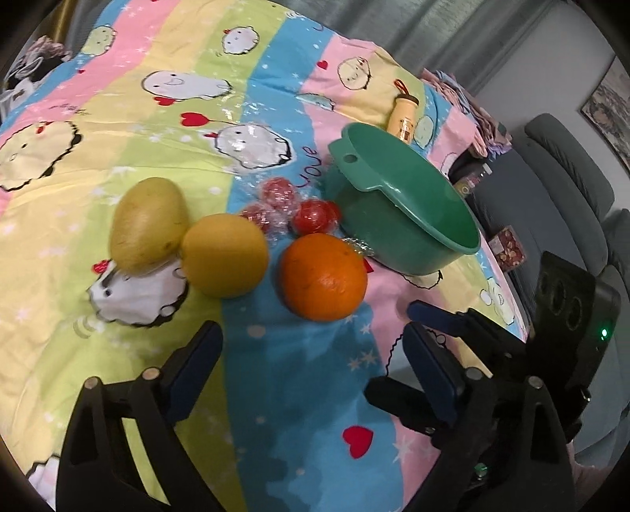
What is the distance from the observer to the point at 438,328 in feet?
0.593

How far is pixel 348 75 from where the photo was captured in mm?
441

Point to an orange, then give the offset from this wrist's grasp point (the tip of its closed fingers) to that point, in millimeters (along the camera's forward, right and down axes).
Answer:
[324, 276], offset (18, 5, -23)

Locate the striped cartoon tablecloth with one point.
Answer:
(118, 99)

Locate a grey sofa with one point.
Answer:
[567, 189]

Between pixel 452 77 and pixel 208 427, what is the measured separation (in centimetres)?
109.2

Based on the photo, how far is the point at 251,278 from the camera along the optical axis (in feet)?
0.469

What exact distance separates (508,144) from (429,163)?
766 mm

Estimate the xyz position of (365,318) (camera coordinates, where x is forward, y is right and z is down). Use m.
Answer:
(0.194, 0.041, 0.050)

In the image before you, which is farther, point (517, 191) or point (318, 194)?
point (517, 191)

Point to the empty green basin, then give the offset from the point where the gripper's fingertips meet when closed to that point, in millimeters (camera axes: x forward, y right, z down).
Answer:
[410, 213], offset (44, 73, -69)

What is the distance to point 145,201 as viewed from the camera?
11.1 centimetres

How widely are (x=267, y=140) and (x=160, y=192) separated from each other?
0.663 ft

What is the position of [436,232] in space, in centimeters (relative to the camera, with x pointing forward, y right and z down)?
(17.6, 9.7, -2.0)

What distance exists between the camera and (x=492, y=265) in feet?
1.686

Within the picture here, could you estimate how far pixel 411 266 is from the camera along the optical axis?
0.737 ft

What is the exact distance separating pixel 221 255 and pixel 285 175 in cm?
16.1

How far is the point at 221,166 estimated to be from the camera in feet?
0.716

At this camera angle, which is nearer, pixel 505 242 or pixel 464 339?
pixel 464 339

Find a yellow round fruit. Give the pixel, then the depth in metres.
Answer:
[225,255], 0.127 metres

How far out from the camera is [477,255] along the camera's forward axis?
44.4cm

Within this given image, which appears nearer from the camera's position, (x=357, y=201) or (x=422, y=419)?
(x=422, y=419)

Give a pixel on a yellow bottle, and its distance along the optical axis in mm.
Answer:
(403, 115), 500 mm
